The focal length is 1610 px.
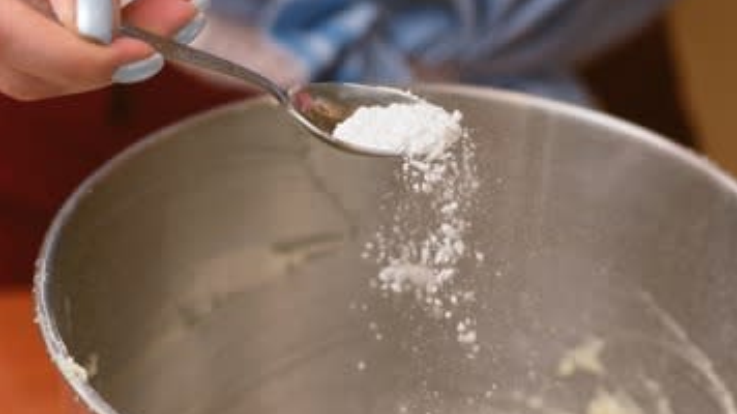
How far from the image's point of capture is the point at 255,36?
0.89 metres

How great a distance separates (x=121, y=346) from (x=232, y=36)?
29 centimetres

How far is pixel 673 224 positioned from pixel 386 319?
5.3 inches

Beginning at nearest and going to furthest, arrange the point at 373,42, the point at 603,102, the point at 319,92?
the point at 319,92
the point at 373,42
the point at 603,102

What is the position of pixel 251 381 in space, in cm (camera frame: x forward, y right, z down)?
(71, -5, 8)

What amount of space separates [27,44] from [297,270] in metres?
0.20

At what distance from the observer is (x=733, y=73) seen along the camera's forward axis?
239cm

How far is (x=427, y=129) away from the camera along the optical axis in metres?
0.60

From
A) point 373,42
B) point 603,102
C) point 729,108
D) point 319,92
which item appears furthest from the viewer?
point 729,108

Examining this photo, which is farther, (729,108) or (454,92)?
(729,108)

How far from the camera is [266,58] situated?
2.91 ft

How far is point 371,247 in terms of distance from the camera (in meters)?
0.69

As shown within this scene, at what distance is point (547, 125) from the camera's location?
0.64m

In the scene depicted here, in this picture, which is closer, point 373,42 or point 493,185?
point 493,185

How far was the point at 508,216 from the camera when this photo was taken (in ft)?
2.15

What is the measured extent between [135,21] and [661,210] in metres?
0.22

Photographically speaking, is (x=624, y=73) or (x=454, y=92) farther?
(x=624, y=73)

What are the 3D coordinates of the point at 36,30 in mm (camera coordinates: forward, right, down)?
(523, -105, -56)

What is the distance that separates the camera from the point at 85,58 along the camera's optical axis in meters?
0.53

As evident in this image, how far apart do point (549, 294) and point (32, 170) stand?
440mm

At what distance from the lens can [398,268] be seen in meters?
0.69

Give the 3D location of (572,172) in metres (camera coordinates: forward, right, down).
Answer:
(0.65, 0.08, -0.01)

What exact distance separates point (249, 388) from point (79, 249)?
15 centimetres
